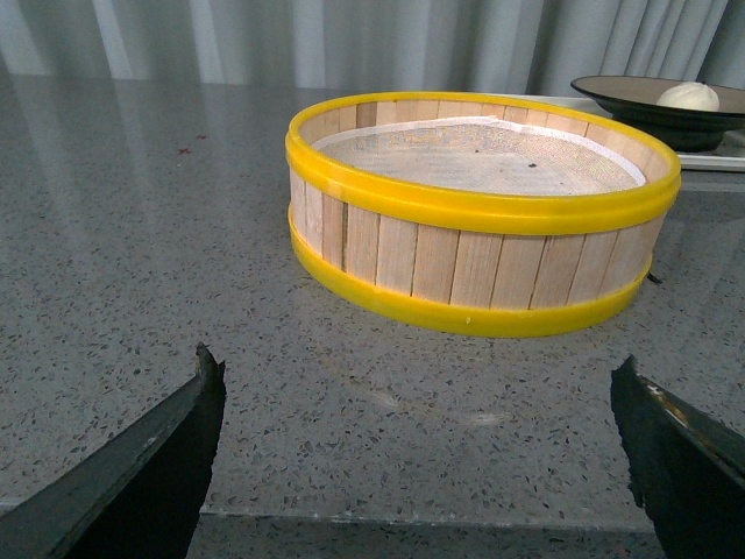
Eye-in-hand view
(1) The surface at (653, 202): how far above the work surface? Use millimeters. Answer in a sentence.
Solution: Relative to the work surface, the height of the surface at (653, 202) is 60 mm.
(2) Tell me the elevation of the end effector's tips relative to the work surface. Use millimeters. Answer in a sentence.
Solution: The fingertips are 60 mm off the work surface.
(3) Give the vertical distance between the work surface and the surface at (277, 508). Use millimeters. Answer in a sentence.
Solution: Relative to the work surface, the height of the surface at (277, 508) is 0 mm.
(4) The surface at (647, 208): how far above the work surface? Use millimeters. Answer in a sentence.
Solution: Relative to the work surface, the height of the surface at (647, 208) is 59 mm.
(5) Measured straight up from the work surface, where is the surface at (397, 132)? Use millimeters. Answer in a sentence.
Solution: Relative to the work surface, the height of the surface at (397, 132) is 41 mm.
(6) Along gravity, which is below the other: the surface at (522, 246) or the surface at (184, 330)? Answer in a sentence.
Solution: The one that's lower is the surface at (184, 330).
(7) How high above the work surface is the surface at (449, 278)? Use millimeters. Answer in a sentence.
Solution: Measured up from the work surface, the surface at (449, 278) is at 29 mm.
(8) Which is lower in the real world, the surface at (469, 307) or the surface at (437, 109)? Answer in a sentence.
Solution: Of the surface at (469, 307) and the surface at (437, 109), the surface at (469, 307) is lower.
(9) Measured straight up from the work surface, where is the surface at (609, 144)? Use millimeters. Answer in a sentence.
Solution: The surface at (609, 144) is 54 mm above the work surface.
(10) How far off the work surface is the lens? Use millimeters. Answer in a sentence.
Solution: The camera is 131 mm above the work surface.
